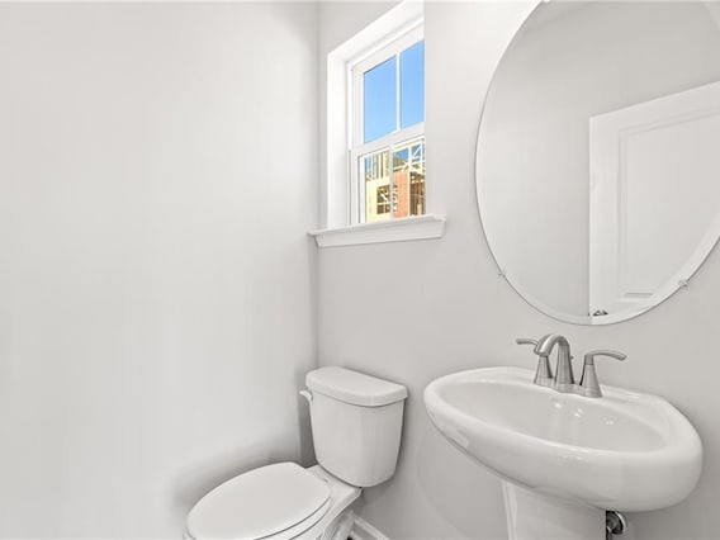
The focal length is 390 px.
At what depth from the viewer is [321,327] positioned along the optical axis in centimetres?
172

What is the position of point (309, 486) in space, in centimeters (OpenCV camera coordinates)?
(-17, 70, 128)

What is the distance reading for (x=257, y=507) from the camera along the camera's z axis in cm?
116

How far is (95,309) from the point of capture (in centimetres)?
117

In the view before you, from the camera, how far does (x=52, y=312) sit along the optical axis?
1098 mm

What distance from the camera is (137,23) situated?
1243mm

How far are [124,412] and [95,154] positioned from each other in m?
0.81

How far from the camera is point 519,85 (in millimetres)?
1089

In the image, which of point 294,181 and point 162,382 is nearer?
point 162,382

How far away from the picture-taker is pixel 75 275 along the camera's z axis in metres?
1.13

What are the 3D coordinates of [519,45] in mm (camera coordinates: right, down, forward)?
(426, -606, 1080)

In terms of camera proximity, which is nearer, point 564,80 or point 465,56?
point 564,80

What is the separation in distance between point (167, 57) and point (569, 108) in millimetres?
1253

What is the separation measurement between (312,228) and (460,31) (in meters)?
0.90

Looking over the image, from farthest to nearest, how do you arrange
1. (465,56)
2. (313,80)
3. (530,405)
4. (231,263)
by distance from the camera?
(313,80) > (231,263) > (465,56) > (530,405)

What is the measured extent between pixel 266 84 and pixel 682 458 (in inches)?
64.4

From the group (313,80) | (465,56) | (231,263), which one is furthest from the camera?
(313,80)

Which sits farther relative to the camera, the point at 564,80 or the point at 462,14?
the point at 462,14

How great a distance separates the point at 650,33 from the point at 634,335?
0.66 meters

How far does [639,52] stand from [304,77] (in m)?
1.21

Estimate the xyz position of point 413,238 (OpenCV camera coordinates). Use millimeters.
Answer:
(180, -105, 1343)

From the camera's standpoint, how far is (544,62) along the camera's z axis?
3.43ft

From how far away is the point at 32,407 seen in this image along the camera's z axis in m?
1.07
